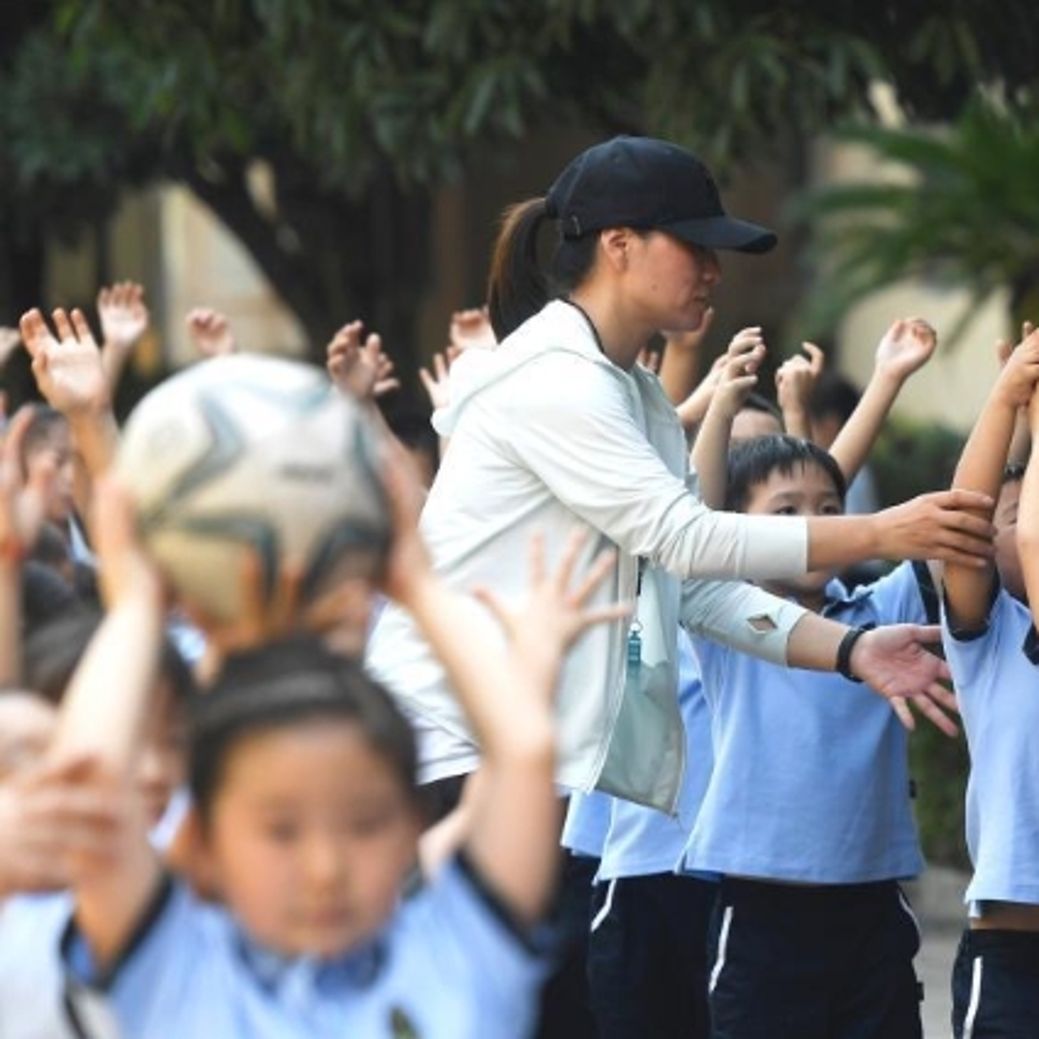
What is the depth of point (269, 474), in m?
5.949
